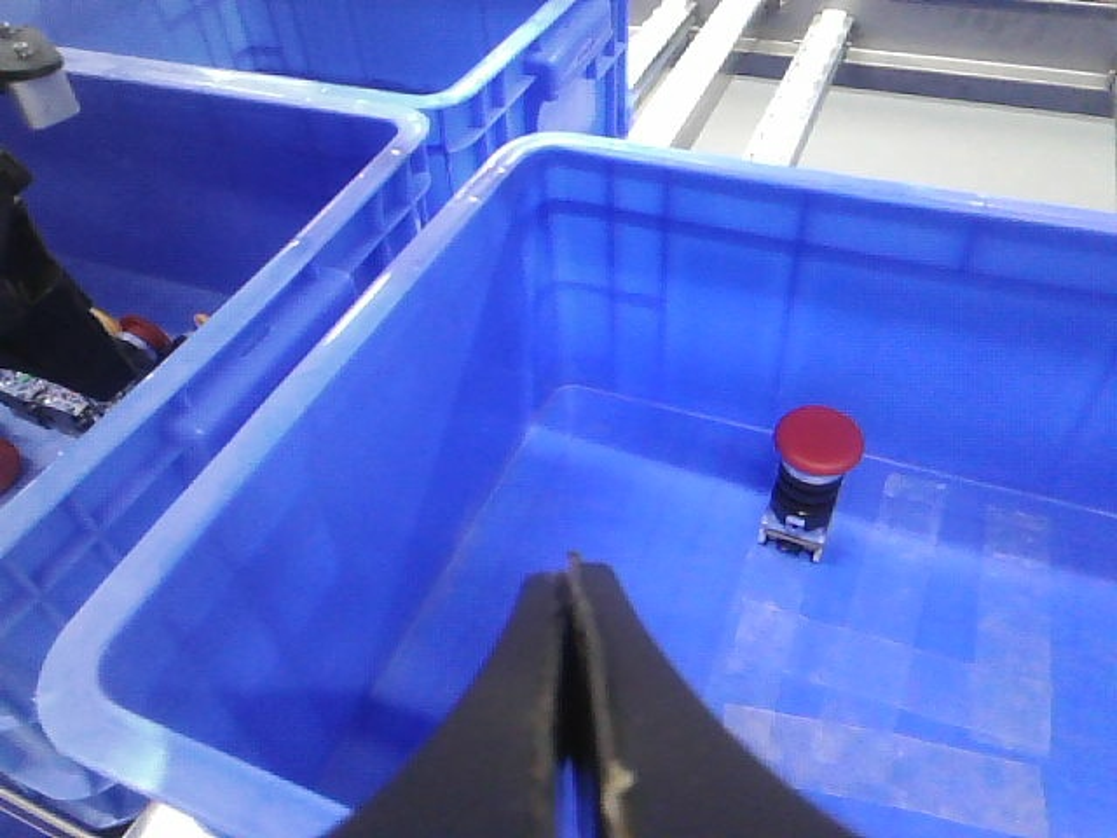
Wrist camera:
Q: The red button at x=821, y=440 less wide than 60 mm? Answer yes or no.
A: Yes.
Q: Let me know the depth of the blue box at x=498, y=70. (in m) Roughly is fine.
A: 0.49 m.
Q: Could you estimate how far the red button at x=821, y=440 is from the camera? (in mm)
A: 383 mm.
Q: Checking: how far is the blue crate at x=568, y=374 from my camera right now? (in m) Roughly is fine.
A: 0.52 m.
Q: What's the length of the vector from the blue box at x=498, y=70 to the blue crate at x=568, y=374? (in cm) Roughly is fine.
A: 18 cm.
